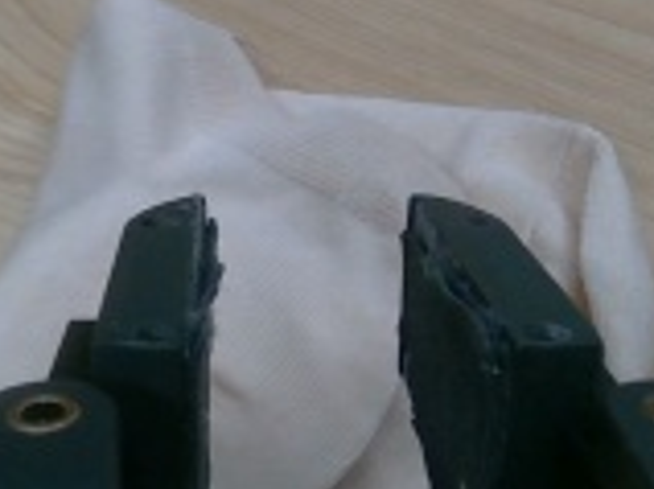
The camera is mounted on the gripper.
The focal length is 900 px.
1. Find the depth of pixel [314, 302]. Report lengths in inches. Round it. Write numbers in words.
Five inches
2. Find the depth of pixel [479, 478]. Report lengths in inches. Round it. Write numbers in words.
Three inches
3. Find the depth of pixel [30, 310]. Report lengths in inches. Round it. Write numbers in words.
Five inches
